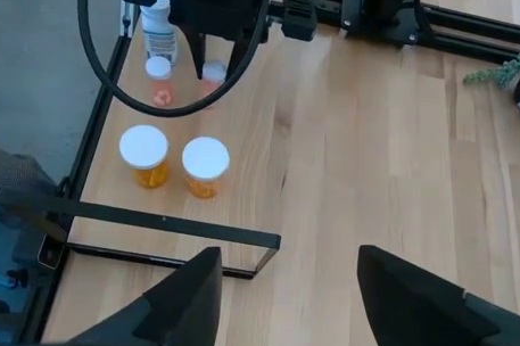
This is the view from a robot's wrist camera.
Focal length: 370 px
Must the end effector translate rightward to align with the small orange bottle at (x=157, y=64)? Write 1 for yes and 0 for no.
0
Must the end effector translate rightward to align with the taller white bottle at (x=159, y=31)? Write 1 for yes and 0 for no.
0
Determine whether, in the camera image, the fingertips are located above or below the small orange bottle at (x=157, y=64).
below
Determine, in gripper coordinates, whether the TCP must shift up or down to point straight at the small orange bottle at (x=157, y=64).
up
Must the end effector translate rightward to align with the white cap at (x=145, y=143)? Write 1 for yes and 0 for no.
0
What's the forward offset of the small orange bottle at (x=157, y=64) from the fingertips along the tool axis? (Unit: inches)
12.6 inches
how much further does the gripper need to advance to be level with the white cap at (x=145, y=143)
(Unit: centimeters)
25.1 centimeters
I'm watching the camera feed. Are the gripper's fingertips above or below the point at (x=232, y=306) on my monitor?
above
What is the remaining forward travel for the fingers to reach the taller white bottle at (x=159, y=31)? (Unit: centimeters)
35.5 centimeters
